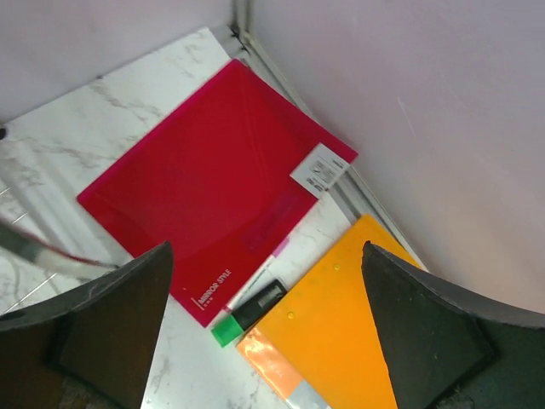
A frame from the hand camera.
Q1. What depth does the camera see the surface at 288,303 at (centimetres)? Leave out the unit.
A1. 42.2

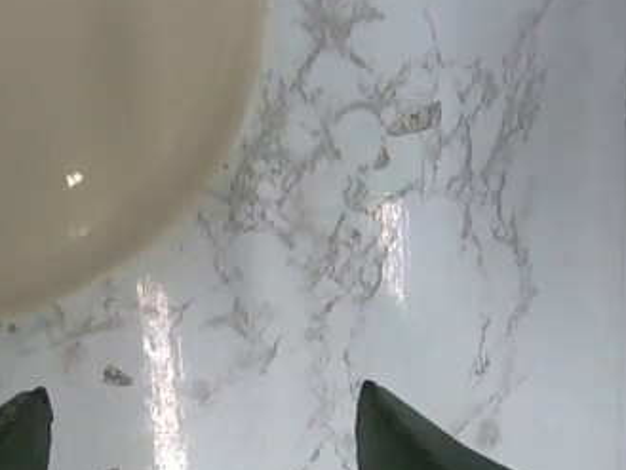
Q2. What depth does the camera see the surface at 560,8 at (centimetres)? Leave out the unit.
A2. 33.0

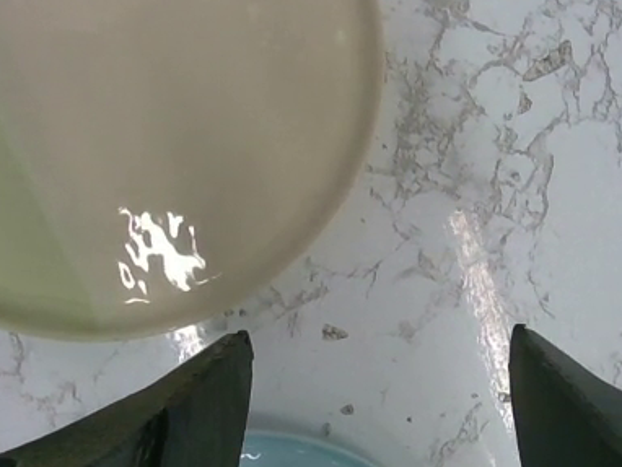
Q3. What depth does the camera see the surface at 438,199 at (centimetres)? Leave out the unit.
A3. 26.6

